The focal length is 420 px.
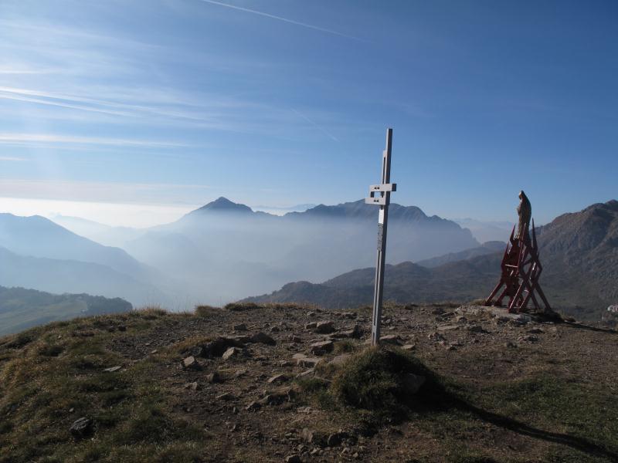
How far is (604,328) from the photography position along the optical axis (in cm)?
1445

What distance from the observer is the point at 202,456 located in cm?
593

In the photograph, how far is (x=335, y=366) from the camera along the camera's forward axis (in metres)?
8.39

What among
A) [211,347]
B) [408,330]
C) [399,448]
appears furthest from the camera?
[408,330]

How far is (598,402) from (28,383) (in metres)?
11.6

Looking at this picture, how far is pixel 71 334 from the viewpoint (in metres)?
12.9

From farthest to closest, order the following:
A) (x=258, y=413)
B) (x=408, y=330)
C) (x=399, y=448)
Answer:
(x=408, y=330), (x=258, y=413), (x=399, y=448)

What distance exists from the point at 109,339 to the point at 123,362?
254 centimetres

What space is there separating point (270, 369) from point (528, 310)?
10.7 metres

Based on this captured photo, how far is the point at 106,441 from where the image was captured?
6.57m

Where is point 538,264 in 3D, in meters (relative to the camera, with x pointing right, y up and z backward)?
(8.59, -1.23, -15.60)

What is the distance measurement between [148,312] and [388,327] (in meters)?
9.42

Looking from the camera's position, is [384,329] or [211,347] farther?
[384,329]

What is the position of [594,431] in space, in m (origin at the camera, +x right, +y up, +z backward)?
(4.59, -3.22, -6.71)

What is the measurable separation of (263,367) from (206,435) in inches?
125

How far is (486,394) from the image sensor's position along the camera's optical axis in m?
7.97

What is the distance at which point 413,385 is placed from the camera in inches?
302

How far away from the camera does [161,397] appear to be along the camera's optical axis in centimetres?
796

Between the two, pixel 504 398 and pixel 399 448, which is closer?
pixel 399 448

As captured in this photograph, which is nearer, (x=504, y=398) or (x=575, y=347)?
(x=504, y=398)

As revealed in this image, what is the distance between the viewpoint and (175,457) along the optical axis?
5.90 metres

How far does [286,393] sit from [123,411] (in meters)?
2.93

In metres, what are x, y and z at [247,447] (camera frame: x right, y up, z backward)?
(-0.92, -3.23, -6.22)
